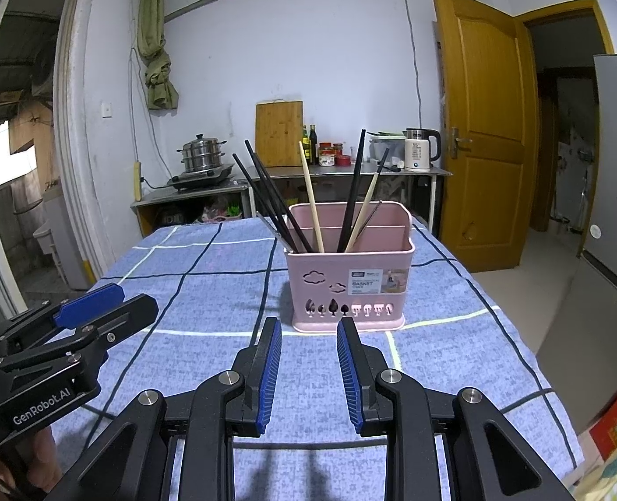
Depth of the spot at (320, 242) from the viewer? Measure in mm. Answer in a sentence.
From the look of it, the spot at (320, 242) is 320 millimeters from the camera.
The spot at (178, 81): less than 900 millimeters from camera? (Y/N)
N
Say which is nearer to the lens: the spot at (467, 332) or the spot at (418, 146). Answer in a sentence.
Looking at the spot at (467, 332) and the spot at (418, 146), the camera sits closer to the spot at (467, 332).
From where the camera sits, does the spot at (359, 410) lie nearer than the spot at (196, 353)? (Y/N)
Y
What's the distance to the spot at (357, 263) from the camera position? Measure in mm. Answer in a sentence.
The depth at the spot at (357, 263) is 285 millimeters.
